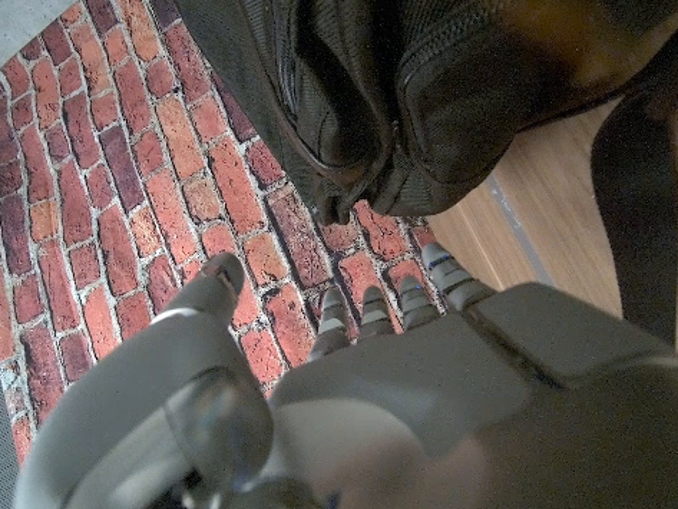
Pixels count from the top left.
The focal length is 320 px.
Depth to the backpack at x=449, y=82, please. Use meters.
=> The depth is 0.117 m.
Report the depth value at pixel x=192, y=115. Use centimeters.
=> Estimated at 64.5 cm.
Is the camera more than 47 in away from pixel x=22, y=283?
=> no
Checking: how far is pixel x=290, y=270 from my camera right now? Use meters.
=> Roughly 0.558 m from the viewpoint.
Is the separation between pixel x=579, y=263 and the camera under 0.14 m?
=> no
